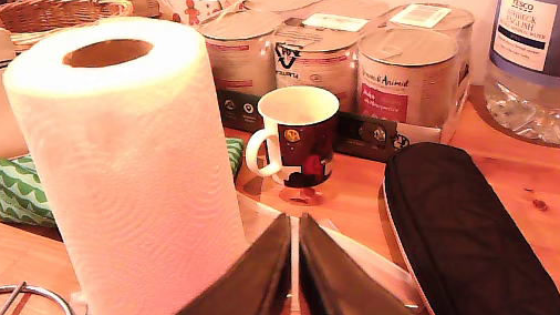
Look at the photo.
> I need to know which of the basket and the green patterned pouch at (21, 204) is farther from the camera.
the basket
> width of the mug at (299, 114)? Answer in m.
0.078 m
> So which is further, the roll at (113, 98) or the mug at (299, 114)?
the mug
